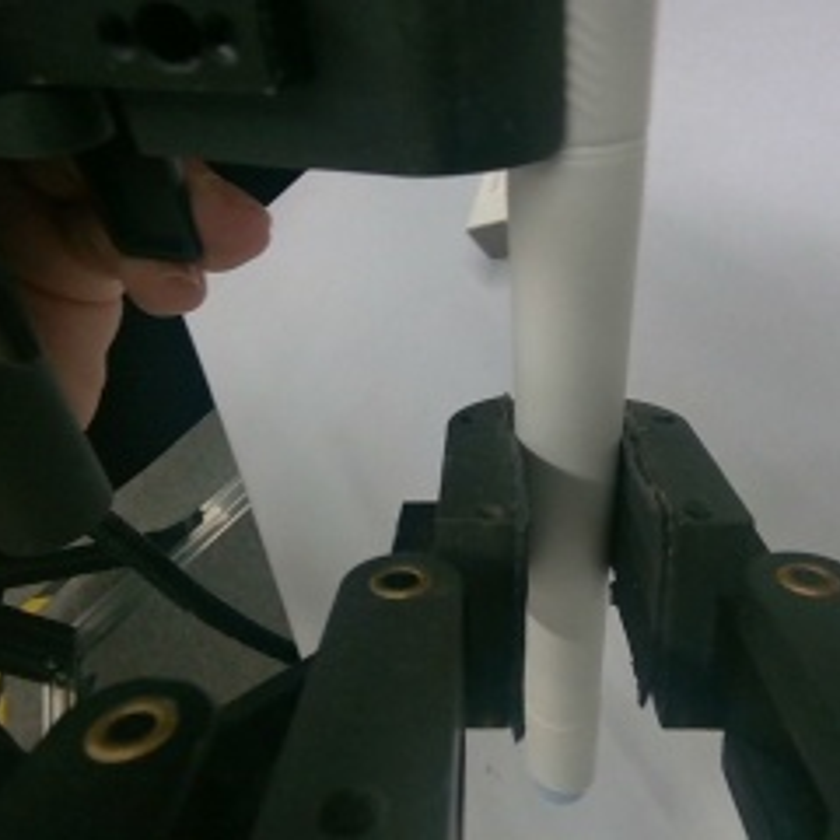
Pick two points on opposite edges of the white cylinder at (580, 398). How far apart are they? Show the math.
Real size: about 1.2 cm
Edges: (515, 394), (619, 401)
Size in the image = sqrt((619 - 515)^2 + (401 - 394)^2) = 104 px
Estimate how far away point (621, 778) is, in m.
0.160
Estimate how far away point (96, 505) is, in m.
0.152
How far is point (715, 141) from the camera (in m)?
0.243
